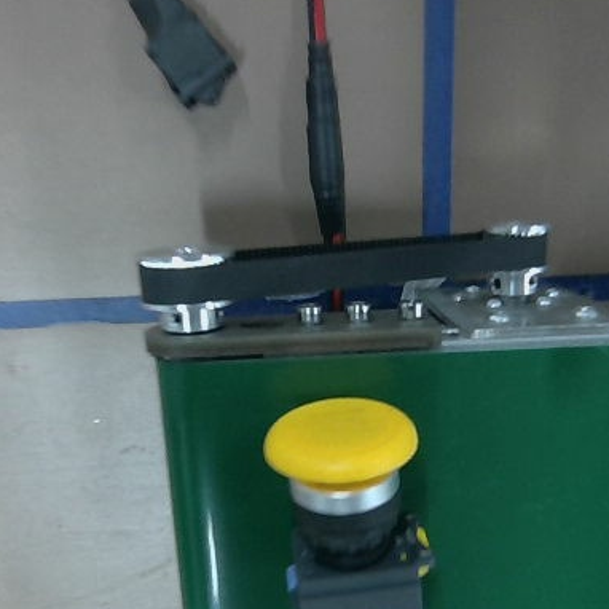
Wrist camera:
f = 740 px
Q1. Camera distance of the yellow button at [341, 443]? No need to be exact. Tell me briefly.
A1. The camera sees the yellow button at [341, 443] at a depth of 19cm.

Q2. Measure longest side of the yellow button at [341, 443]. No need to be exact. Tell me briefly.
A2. The longest visible dimension of the yellow button at [341, 443] is 4cm.

